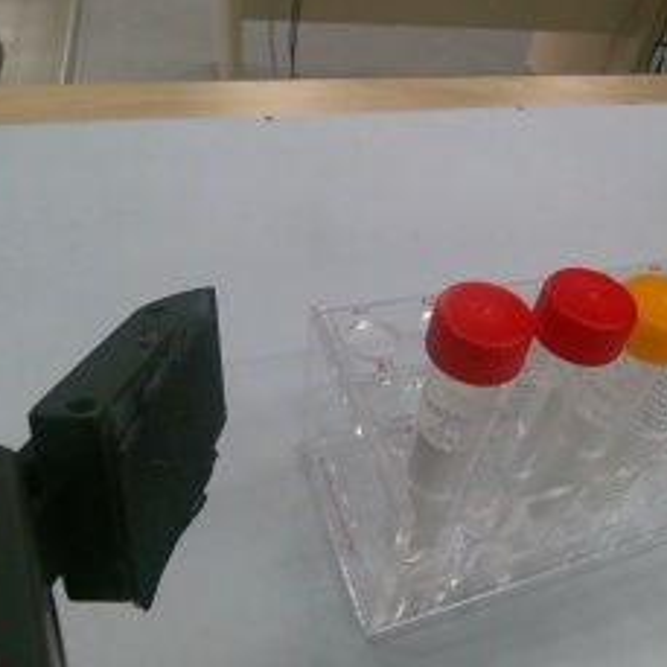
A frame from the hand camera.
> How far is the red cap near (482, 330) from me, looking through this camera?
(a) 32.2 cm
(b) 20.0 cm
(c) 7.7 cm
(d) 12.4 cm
d
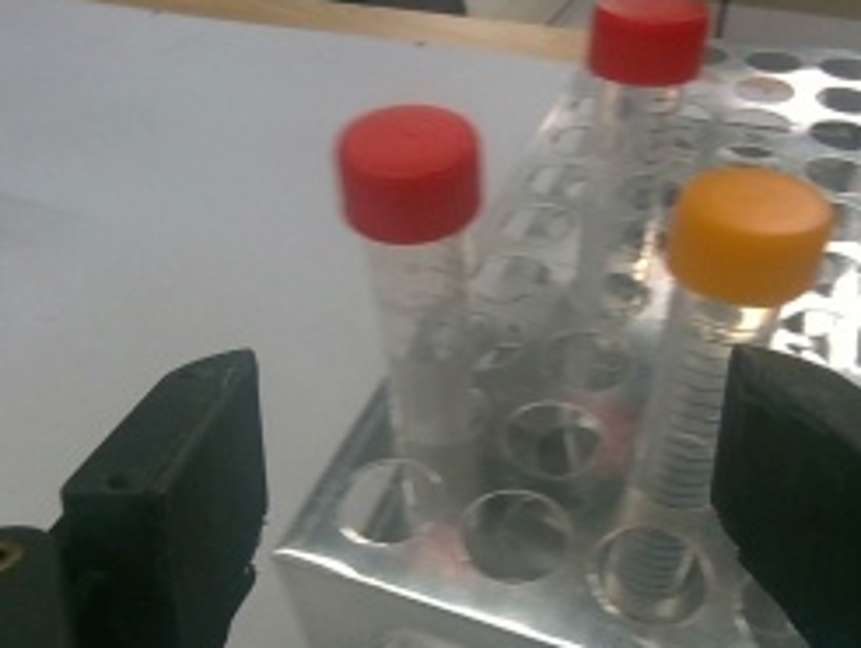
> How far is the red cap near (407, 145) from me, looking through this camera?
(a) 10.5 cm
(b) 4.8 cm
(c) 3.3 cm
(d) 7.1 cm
a
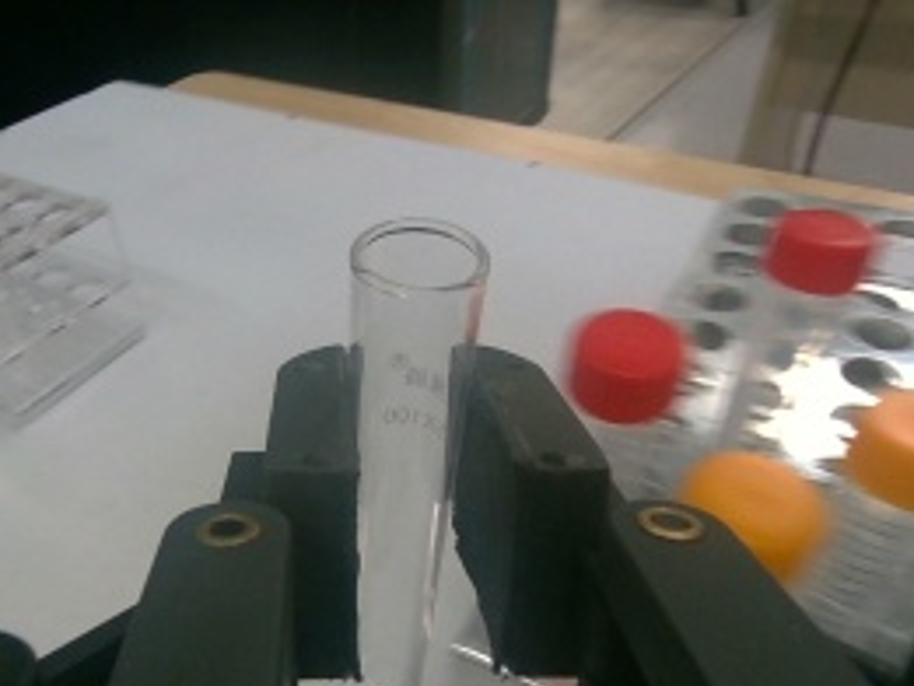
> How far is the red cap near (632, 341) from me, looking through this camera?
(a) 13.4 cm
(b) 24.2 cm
a
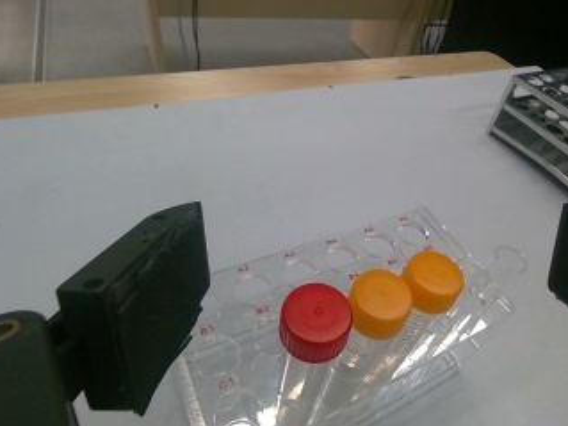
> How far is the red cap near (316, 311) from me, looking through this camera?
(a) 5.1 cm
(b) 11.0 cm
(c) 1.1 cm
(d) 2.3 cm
b
